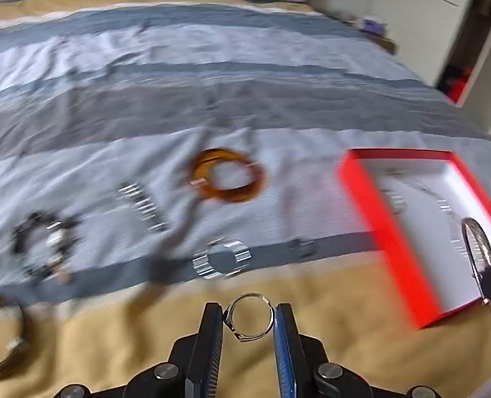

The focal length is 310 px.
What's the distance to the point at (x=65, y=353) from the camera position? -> 176 mm.
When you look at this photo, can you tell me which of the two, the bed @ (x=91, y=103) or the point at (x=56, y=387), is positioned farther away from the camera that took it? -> The bed @ (x=91, y=103).
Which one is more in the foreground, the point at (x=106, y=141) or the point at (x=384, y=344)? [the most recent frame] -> The point at (x=384, y=344).
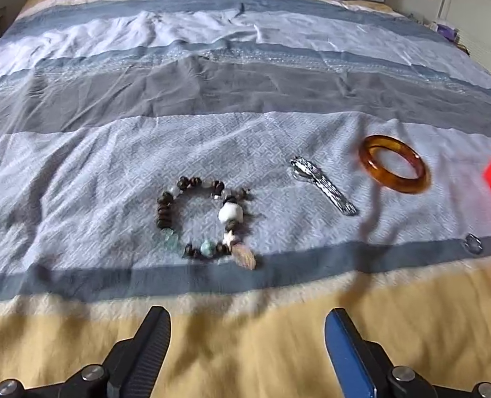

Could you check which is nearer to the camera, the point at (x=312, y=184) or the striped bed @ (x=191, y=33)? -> The point at (x=312, y=184).
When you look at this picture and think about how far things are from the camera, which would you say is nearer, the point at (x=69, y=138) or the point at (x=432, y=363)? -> The point at (x=432, y=363).
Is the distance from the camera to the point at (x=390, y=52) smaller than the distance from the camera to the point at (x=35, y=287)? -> No.
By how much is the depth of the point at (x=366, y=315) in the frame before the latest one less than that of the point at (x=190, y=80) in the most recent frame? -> 131 mm.
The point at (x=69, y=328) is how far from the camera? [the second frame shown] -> 151 mm.
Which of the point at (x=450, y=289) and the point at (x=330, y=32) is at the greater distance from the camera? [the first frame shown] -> The point at (x=330, y=32).
